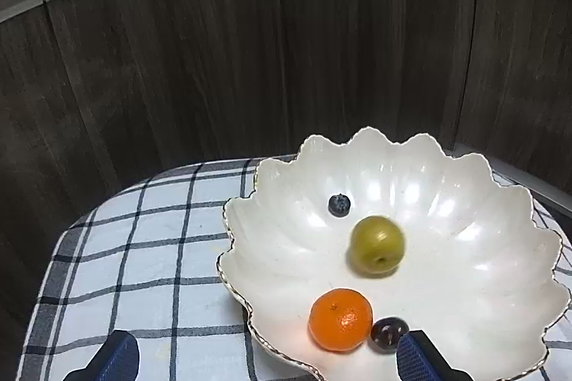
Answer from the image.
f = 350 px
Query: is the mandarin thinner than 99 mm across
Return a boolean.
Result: True
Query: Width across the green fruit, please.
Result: 48 mm.
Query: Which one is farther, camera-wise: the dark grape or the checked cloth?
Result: The checked cloth.
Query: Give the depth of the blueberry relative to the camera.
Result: 347 mm.
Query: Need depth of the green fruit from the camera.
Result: 281 mm.
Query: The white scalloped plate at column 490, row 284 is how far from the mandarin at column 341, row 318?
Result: 156 mm.
